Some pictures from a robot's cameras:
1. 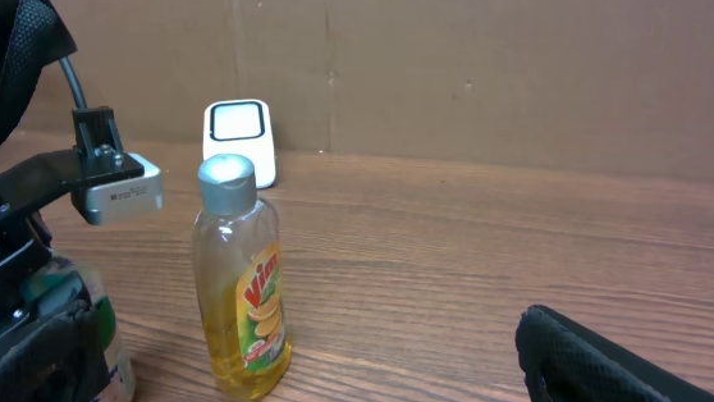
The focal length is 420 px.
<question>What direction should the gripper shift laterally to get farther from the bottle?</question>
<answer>Right.</answer>
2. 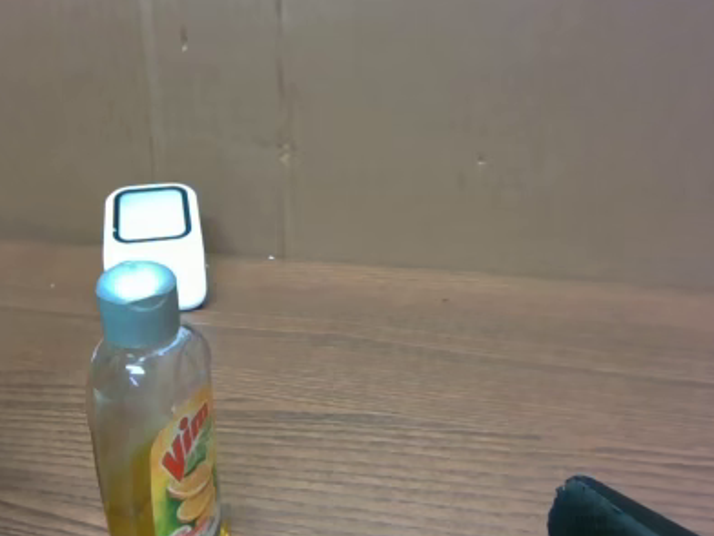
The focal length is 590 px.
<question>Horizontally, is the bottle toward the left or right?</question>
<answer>Left.</answer>
